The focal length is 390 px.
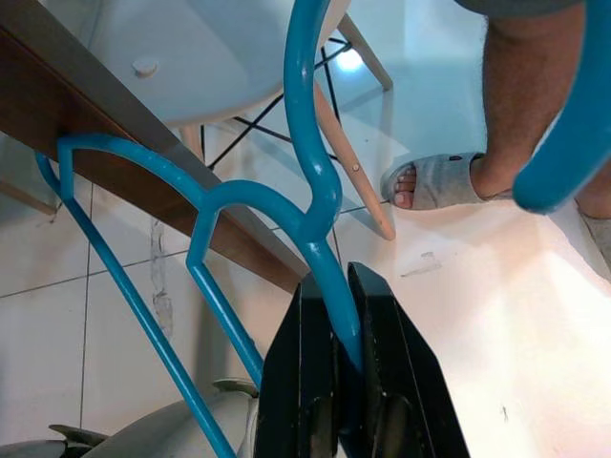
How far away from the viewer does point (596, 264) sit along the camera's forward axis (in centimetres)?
62.5

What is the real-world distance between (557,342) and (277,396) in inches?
27.39

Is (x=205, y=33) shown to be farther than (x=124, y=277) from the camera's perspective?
Yes

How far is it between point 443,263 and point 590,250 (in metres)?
0.233

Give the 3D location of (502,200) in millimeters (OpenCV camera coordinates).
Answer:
(358, -39, 688)

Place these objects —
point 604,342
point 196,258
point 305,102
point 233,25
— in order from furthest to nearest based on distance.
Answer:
1. point 604,342
2. point 233,25
3. point 196,258
4. point 305,102

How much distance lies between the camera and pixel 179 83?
0.429m

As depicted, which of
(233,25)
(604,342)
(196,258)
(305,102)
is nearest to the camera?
(305,102)

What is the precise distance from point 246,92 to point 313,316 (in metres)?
0.356

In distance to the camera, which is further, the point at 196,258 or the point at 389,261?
the point at 389,261

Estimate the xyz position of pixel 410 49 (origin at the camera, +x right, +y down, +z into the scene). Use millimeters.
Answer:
(237, -380, 847)

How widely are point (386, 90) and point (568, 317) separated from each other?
0.542 metres

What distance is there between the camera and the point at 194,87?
42.0cm

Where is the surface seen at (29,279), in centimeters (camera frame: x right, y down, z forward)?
(-63.2, 13.2, 90.4)

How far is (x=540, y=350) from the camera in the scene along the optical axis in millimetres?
609

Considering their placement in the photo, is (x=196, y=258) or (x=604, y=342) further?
(x=604, y=342)

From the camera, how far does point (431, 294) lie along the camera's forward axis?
673mm

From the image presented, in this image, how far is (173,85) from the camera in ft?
1.415

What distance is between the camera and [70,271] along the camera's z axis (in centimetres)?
88.5

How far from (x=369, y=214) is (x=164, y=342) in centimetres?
61.5

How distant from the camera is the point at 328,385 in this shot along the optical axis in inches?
2.60

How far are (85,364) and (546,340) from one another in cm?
87.3

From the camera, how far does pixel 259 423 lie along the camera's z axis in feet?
0.205
